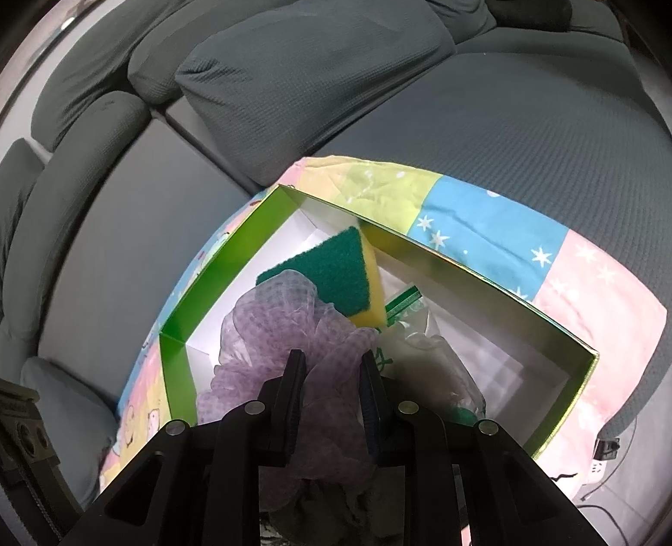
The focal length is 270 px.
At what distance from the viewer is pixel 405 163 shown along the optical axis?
0.29 m

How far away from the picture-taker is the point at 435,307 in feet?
0.58

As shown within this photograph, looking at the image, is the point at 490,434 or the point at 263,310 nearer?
the point at 490,434

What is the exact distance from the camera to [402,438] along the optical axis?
66mm

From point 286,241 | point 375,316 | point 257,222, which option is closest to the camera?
point 375,316

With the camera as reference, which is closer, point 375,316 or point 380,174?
point 375,316

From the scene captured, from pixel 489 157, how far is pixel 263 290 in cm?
25.5

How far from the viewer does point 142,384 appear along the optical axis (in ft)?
1.35

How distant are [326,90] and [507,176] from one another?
338 mm

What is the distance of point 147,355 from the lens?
0.46 metres

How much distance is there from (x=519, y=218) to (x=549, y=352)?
0.12 metres

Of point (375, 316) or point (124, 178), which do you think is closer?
point (375, 316)

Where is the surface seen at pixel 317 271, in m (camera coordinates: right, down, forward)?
(-0.012, -0.001, 0.170)

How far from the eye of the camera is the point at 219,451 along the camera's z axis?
54mm

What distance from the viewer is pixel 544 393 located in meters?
0.11

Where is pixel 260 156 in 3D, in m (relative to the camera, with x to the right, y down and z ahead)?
(-0.130, -0.205, 0.422)

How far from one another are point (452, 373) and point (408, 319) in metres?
0.04

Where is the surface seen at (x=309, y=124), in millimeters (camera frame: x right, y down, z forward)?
(-45, -257, 407)

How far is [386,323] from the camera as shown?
14.7 centimetres

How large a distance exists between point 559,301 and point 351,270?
0.14 meters

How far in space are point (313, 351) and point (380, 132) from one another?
37.5cm

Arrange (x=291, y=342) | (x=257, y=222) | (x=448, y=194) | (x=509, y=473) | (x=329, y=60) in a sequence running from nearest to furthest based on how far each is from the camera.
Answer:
(x=509, y=473) → (x=291, y=342) → (x=448, y=194) → (x=257, y=222) → (x=329, y=60)

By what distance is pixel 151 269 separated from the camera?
0.51 metres
